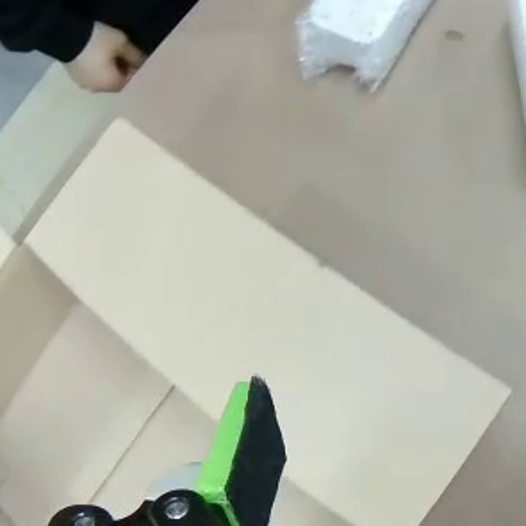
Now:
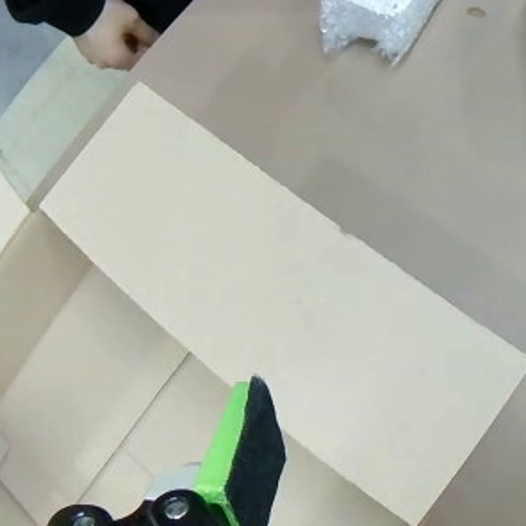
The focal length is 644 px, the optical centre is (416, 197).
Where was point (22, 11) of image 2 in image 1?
[12, 38]
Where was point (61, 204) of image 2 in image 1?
[45, 238]
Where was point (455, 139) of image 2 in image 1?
[434, 165]
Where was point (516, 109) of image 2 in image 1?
[495, 133]
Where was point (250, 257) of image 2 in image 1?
[229, 290]
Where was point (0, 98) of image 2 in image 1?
out of view
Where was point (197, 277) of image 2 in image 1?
[177, 310]
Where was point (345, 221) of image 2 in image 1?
[326, 249]
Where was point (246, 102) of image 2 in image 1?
[228, 131]
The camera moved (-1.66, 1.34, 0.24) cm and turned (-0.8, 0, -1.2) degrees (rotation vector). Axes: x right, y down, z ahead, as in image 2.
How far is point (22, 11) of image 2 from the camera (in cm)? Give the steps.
In image 1: (12, 38)
Lens distortion: too large to triangulate
Depth by eye ≈ 59.6 cm
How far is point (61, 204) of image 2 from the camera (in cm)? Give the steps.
In image 1: (45, 238)
Lens distortion: too large to triangulate
Depth by eye ≈ 41.7 cm
